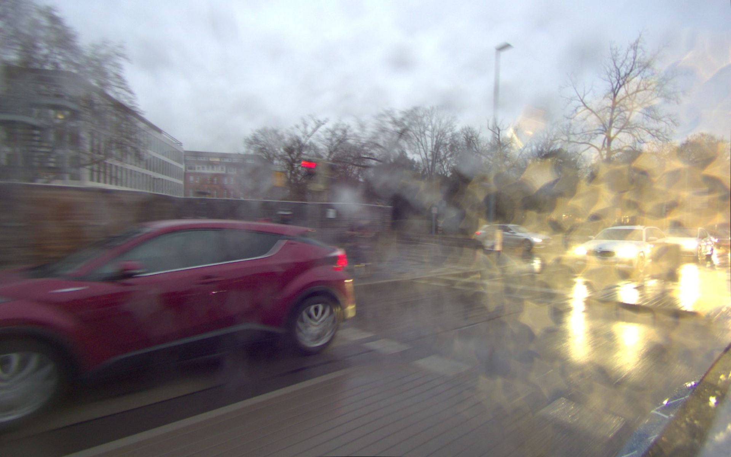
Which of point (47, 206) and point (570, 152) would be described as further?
point (570, 152)

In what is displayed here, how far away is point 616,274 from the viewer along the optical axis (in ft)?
39.2

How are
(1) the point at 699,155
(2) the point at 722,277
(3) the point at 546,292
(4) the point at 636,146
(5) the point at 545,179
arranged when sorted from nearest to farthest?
(3) the point at 546,292, (2) the point at 722,277, (5) the point at 545,179, (4) the point at 636,146, (1) the point at 699,155

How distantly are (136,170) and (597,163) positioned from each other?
70271 millimetres

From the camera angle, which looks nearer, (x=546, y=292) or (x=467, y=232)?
(x=546, y=292)

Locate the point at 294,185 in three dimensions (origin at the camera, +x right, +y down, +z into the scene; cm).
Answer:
(-443, -250, 2518)

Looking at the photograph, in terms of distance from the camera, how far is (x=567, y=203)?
193 feet

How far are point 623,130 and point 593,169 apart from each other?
592cm

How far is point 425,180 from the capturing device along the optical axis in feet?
183

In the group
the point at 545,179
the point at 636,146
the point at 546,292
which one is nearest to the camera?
the point at 546,292

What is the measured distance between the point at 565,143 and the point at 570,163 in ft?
7.16

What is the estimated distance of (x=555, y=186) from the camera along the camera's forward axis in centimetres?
3717

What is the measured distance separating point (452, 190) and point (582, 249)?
112 ft

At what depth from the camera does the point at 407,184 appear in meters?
51.5

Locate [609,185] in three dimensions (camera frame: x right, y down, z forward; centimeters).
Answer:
(3058, -456, 4649)

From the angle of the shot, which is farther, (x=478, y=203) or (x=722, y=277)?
(x=478, y=203)

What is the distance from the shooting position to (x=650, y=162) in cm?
4160

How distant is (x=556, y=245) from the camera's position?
853 inches

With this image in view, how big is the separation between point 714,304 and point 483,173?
111ft

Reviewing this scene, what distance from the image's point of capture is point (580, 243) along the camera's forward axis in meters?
12.6

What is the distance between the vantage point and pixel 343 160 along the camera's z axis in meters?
23.9

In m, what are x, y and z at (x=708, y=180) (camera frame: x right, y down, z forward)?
(41.26, -4.98, 44.83)

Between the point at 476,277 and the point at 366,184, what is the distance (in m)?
12.8
